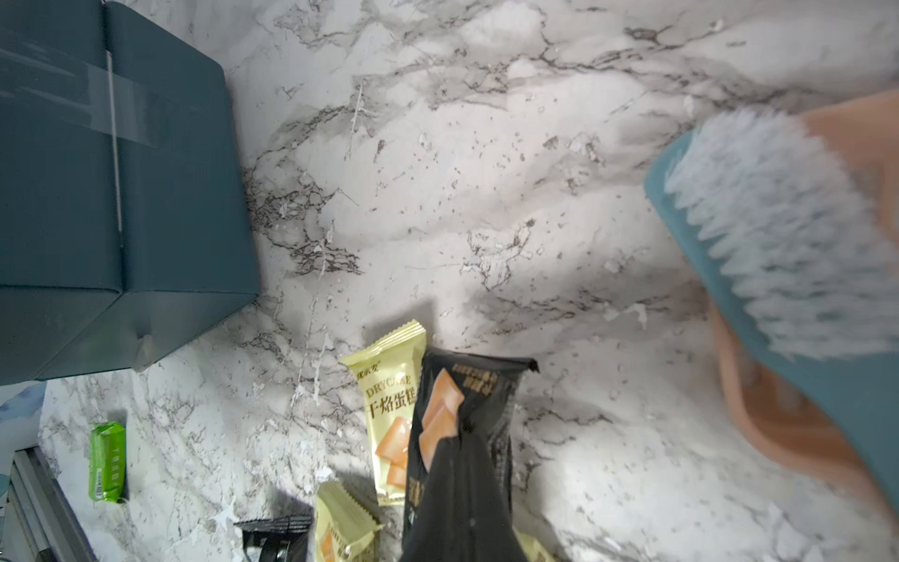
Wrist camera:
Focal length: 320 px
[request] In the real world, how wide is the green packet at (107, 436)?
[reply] About 3.7cm
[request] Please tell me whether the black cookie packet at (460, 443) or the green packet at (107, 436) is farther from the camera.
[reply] The green packet
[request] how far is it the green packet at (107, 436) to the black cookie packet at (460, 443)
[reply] About 44.1cm
